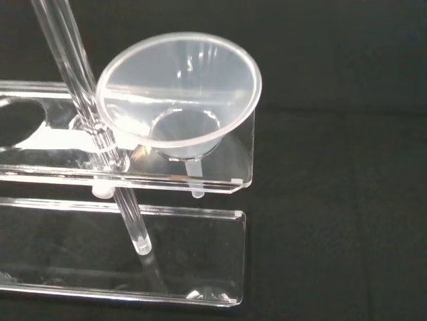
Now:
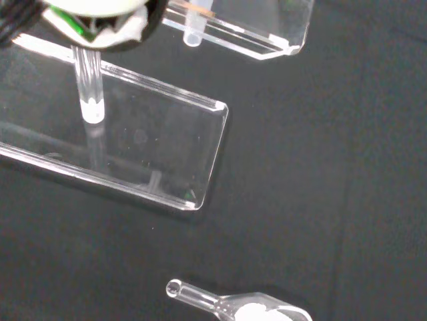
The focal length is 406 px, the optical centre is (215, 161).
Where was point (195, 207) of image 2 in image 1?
[237, 302]
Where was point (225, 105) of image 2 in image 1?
[242, 212]
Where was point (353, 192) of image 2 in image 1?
[368, 257]
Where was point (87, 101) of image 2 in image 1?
[136, 240]
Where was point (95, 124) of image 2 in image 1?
[147, 254]
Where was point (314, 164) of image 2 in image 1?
[327, 240]
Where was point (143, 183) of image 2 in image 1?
[192, 292]
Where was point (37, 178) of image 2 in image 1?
[112, 308]
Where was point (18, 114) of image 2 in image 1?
[90, 262]
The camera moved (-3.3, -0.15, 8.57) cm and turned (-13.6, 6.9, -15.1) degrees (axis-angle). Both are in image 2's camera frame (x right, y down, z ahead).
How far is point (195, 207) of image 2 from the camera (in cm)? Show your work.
Same point in image 1: (237, 302)
Lens distortion: small
Without the rotation = (237, 302) rotated by (13.6, -6.9, 15.1) degrees = (165, 196)
Disparity in x = 165 - 195 = -30 px
Pixels from centre = 165 - 215 = -50 px
Depth = (focal length * move right - pixels from centre * move ahead) / disparity = (406 * (-3.3) - (-50) * 8.57) / (-30) = (-1339.8 - (-428.5)) / (-30) = -911.3 / (-30) = 30.4 cm
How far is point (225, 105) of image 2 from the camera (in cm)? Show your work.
Same point in image 1: (242, 212)
Lens distortion: small
Without the rotation = (242, 212) rotated by (13.6, -6.9, 15.1) degrees = (192, 115)
Disparity in x = 192 - 225 = -33 px
Pixels from centre = 192 - 215 = -23 px
Depth = (focal length * move right - pixels from centre * move ahead) / disparity = (406 * (-3.3) - (-23) * 8.57) / (-33) = (-1339.8 - (-197.11)) / (-33) = -1142.69 / (-33) = 34.6 cm
